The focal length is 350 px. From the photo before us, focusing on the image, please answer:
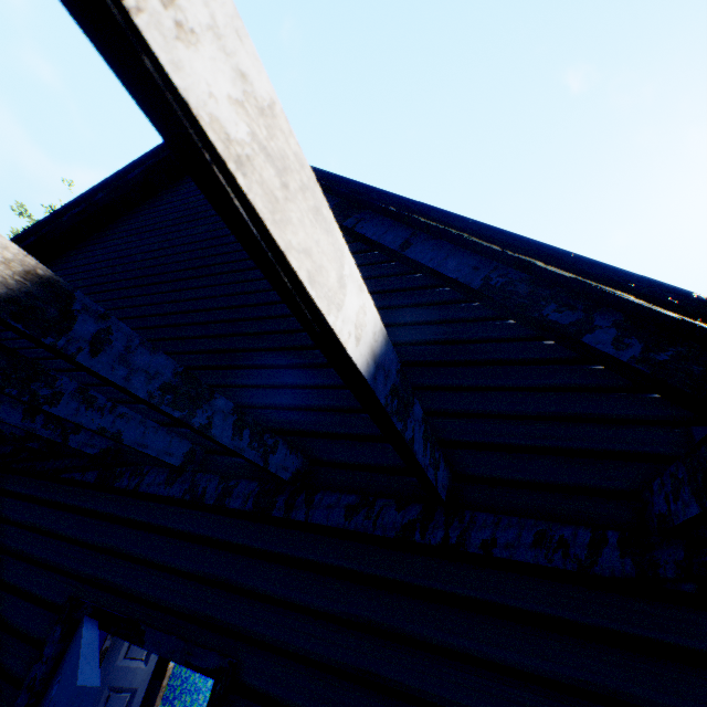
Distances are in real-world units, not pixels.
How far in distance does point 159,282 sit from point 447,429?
3.56 metres

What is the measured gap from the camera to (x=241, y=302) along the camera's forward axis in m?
3.16

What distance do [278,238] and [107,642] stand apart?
5.53 metres

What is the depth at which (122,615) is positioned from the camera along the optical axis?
74.9 inches

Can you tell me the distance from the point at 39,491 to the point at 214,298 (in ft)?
6.61

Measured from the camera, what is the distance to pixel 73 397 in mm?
1649

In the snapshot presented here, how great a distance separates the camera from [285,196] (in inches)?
18.3

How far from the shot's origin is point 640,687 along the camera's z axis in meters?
1.16

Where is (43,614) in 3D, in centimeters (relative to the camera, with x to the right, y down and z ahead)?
(-183, 154, 209)

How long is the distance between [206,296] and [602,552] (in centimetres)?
341

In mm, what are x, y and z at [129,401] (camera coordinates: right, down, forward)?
(-1851, 398, 2926)

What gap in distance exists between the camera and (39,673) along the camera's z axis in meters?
1.88

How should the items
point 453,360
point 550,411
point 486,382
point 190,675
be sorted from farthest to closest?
1. point 190,675
2. point 453,360
3. point 486,382
4. point 550,411

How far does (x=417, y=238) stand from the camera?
2.17m

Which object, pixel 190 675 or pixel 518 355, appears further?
pixel 190 675

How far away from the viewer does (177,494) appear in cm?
217

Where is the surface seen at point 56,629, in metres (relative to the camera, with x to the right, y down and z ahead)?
(-1.67, 1.55, 1.99)

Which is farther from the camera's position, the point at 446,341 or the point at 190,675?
the point at 190,675

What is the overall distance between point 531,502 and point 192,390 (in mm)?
1488

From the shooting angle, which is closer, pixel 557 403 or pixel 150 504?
pixel 557 403

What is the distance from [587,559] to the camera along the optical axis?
1339 millimetres

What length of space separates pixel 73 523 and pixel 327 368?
6.64 feet

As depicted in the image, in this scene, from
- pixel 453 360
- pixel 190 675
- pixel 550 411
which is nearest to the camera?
pixel 550 411
